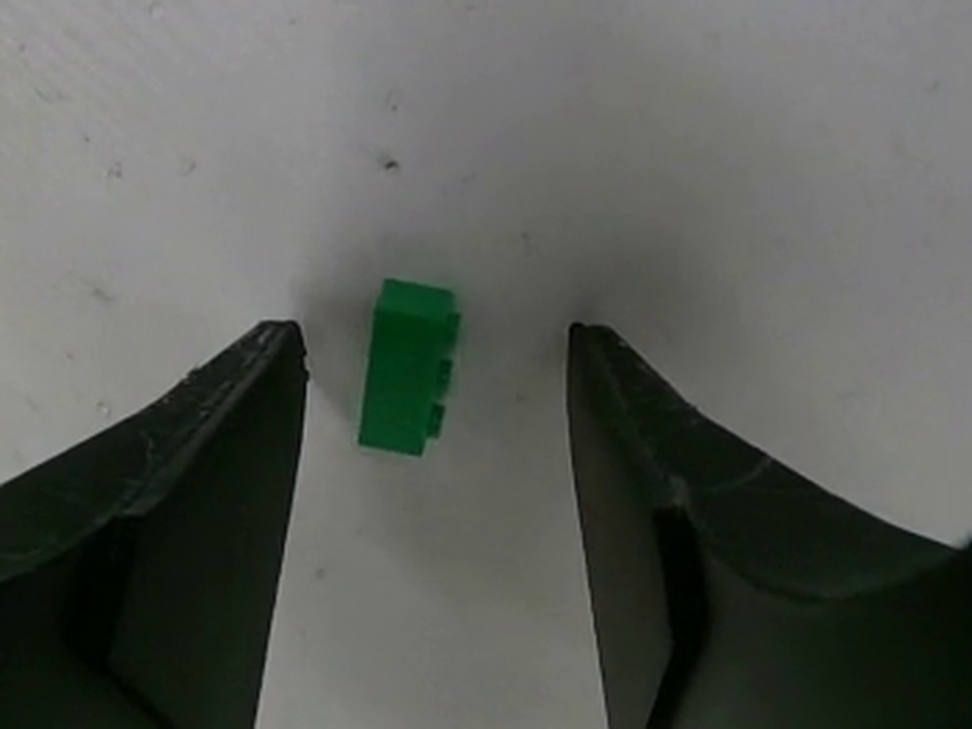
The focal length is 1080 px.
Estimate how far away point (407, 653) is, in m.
0.182
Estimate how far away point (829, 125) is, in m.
0.131
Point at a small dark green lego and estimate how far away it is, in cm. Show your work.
Pixel: (415, 332)
Opposite edges: (369, 362), (448, 375)
Size in the image = √((448 − 369)² + (375 − 362)²) = 80 px
Real size ≈ 1.1 cm
Depth = focal length × real size ÷ size in the image = 1080 × 1.1 ÷ 80 = 14.8 cm
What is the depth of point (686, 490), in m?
0.088
